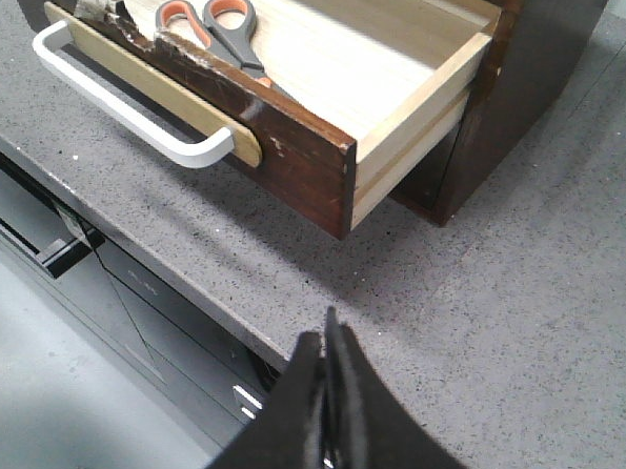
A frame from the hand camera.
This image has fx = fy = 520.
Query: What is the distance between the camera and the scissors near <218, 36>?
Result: 384 mm.
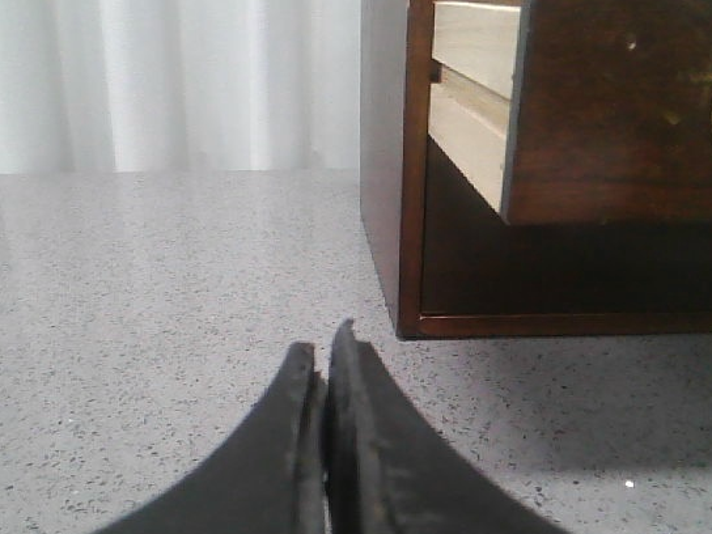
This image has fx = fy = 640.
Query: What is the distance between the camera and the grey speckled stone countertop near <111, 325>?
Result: 379 mm.
